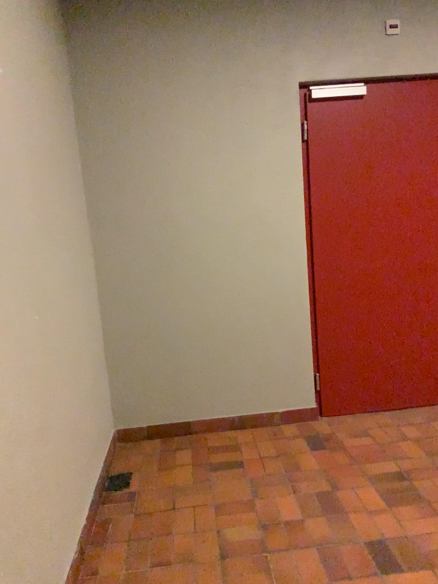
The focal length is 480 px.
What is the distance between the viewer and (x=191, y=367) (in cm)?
318

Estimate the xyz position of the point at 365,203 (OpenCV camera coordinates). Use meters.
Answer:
(0.95, -0.53, 3.13)

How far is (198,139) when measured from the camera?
2.97 m

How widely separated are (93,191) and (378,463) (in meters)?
2.28

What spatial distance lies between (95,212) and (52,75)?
85 centimetres

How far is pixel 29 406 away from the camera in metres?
1.64

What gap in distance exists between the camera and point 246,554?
2.04m

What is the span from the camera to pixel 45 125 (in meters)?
2.15

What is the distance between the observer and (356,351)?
3279mm

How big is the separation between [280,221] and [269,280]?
39 cm

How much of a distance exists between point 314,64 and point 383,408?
7.55 ft

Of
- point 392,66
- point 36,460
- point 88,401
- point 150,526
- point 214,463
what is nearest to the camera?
point 36,460

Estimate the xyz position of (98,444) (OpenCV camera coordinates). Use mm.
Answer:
(-657, 872, 2654)

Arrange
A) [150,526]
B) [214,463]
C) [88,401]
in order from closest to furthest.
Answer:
[150,526] < [88,401] < [214,463]

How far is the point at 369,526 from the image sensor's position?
2.15m

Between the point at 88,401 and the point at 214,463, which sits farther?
the point at 214,463

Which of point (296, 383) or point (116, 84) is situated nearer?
point (116, 84)

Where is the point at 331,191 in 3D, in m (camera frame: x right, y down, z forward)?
(0.72, -0.60, 3.11)

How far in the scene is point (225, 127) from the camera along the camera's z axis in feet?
9.77

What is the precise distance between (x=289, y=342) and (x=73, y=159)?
1.74 metres

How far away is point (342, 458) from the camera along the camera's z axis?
9.02 feet

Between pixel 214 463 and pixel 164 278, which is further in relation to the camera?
pixel 164 278

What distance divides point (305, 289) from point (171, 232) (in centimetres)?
95
